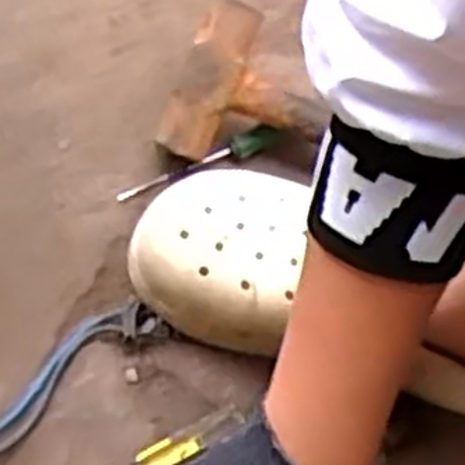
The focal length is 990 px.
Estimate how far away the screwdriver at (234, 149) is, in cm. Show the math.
Edges: (119, 203), (274, 127)
Actual size across the view ≈ 11.1 cm
Size in the image = sqrt((274 - 119)^2 + (203 - 127)^2) = 173 px
Distance from the camera = focal length * actual size / size in the image = 990 * 11.1 / 173 = 63.5 cm
